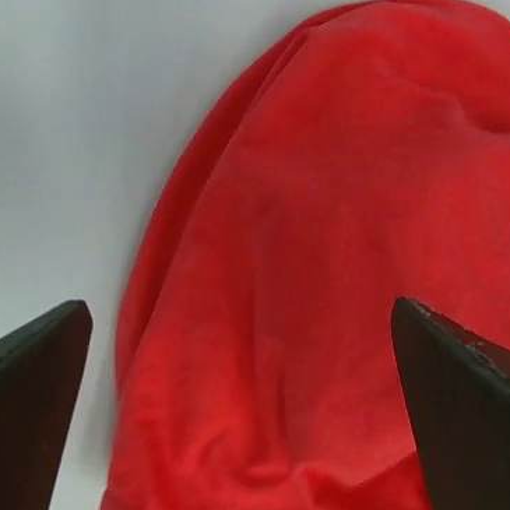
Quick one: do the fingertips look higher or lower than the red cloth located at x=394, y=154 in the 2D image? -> The fingertips are lower in the 2D image.
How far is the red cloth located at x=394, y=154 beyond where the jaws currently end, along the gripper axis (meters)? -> Estimated 0.086 meters.
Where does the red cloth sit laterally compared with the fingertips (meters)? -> For the red cloth: 0.062 meters right.
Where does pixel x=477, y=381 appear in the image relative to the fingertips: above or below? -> Pixel x=477, y=381 appears below the fingertips in the image.
